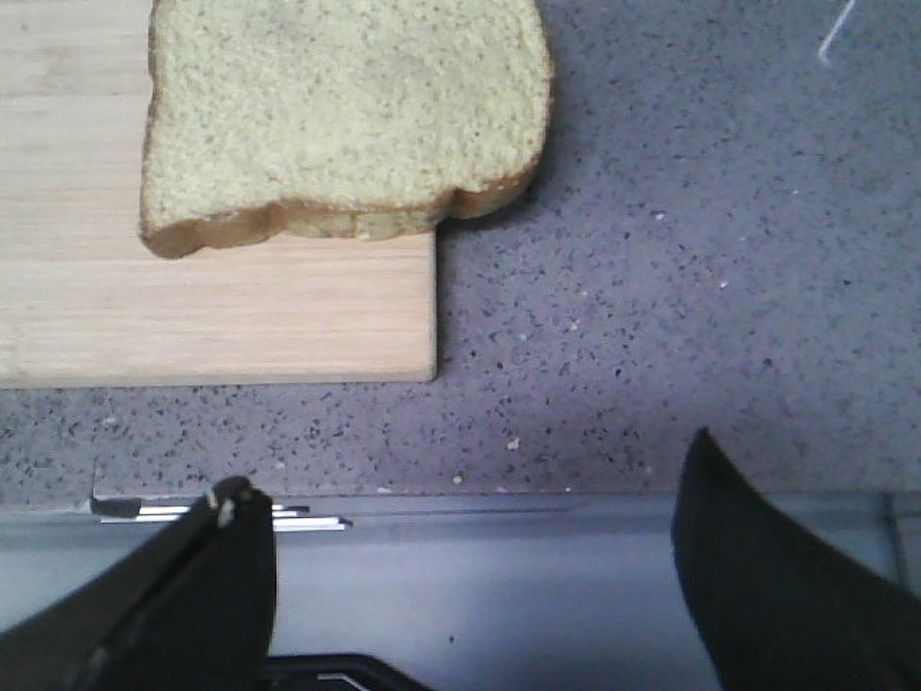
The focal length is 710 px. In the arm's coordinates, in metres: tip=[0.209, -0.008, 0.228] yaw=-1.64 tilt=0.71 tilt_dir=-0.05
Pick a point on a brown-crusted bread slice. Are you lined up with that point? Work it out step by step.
Brown-crusted bread slice: pixel (366, 118)
Going straight down, the gripper lands at: (480, 555)
Error right in the picture ≈ -0.036 m
Error up in the picture ≈ 0.143 m
Picture right, in the arm's axes = (cos(yaw), sin(yaw)) = (cos(-1.64), sin(-1.64)) = (-0.069, -0.998)
Picture up, in the arm's axes = (-sin(yaw), cos(yaw)) = (0.998, -0.069)
Move = error right × picture right + error up × picture up = -0.036 × (-0.069, -0.998) + 0.143 × (0.998, -0.069) = (0.145, 0.026) m
New position = tip + move = (0.209, -0.008) + (0.145, 0.026) = (0.354, 0.018) m
Length of the move = √(0.145² + 0.026²) = 0.147 m
Lined up (within 0.02 m)? 0.147 ≥ 0.02, so no
